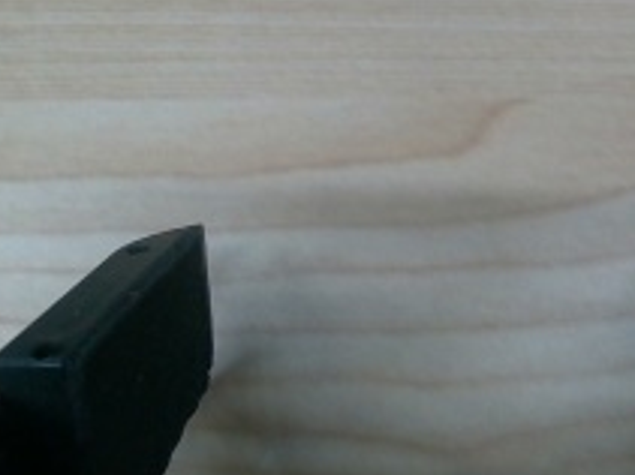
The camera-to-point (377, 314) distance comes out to 11.1 centimeters.
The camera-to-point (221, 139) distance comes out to 13.3 centimeters.
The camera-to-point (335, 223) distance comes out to 12.0 centimeters.
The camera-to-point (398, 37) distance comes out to 13.9 centimeters.
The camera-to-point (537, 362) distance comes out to 10.3 centimeters.
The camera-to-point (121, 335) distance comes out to 7.0 centimeters.
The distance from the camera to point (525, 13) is 13.7 centimeters.
